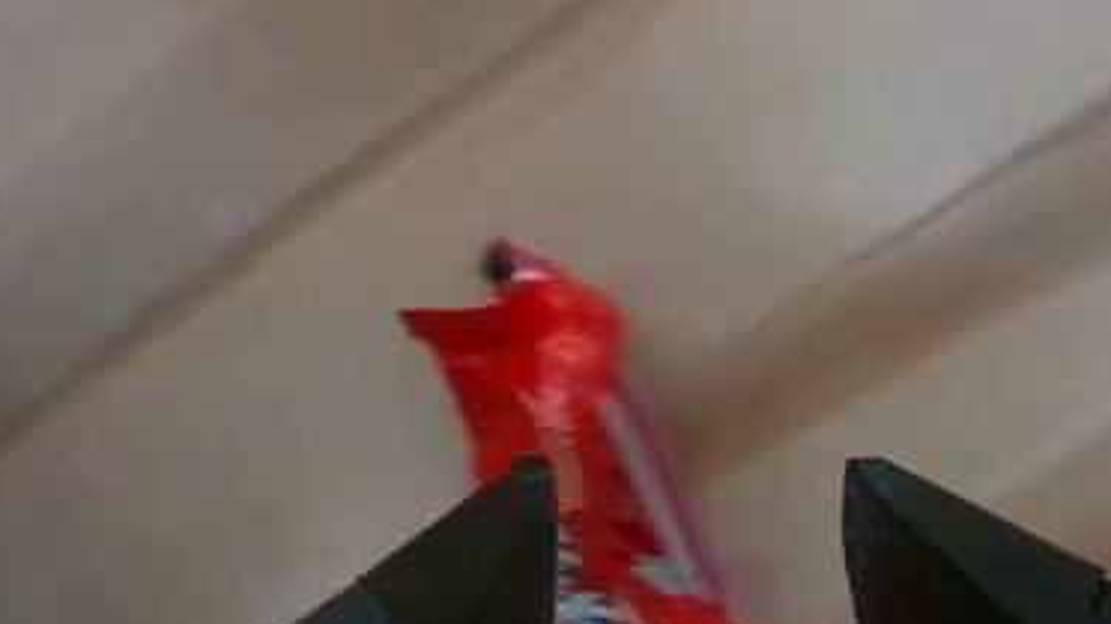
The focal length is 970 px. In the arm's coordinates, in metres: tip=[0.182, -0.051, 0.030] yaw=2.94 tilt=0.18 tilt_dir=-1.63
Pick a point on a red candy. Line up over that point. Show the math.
Red candy: pixel (604, 574)
Where the gripper would land: (688, 407)
Gap right in the picture ≈ -0.012 m
Gap up in the picture ≈ -0.020 m
Picture right, in the arm's axes = (cos(yaw), sin(yaw)) = (cos(2.94), sin(2.94)) = (-0.980, 0.200)
Picture up, in the arm's axes = (-sin(yaw), cos(yaw)) = (-0.200, -0.980)
Move = gap right × picture right + gap up × picture up = -0.012 × (-0.980, 0.200) + (-0.020) × (-0.200, -0.980) = (0.016, 0.017) m
New position = tip + move = (0.182, -0.051) + (0.016, 0.017) = (0.198, -0.034) m
Distance to move = √(0.016² + 0.017²) = 0.023 m
Lined up already (within 0.02 m)? 0.023 ≥ 0.02, so no
